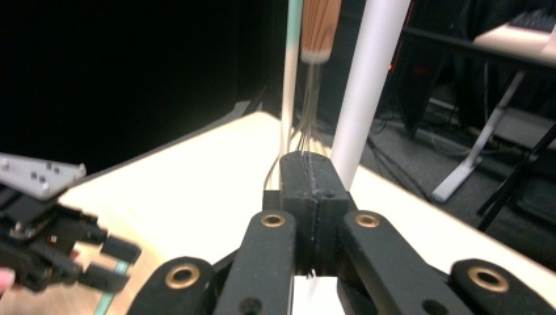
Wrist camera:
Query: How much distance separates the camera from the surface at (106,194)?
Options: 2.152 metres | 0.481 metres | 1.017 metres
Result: 0.481 metres
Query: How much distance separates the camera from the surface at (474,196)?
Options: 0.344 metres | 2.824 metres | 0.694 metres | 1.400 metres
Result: 1.400 metres
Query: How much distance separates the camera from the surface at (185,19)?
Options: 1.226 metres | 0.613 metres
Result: 1.226 metres
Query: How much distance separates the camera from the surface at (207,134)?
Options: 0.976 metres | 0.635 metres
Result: 0.635 metres
